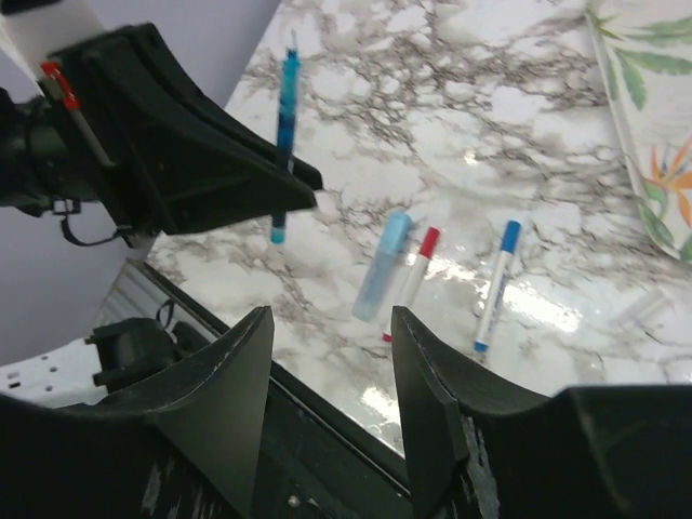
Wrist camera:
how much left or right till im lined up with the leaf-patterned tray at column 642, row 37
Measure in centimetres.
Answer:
27.6 right
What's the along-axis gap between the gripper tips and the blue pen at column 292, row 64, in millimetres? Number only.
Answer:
100
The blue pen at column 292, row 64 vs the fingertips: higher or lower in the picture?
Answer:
higher
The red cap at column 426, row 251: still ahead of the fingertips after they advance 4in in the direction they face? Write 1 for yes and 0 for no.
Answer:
1
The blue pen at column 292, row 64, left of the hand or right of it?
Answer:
left
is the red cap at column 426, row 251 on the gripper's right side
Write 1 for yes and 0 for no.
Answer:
1
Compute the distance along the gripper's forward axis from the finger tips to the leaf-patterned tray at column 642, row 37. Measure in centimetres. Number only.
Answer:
31.9
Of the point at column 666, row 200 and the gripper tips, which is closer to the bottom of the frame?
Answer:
the gripper tips
